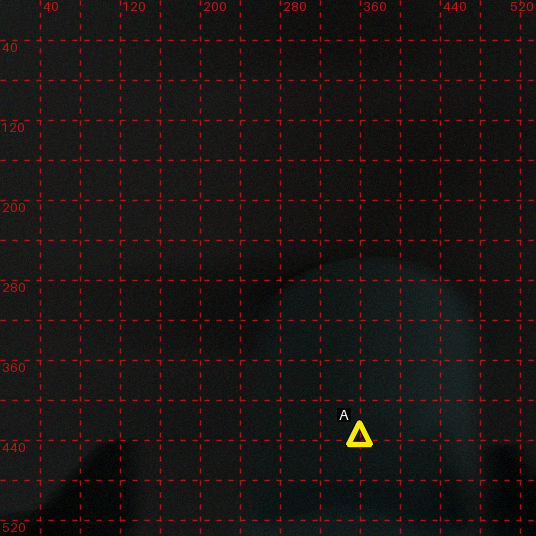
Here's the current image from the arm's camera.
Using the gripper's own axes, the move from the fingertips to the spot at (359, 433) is 11 mm to the right, 17 mm up and 21 mm back.
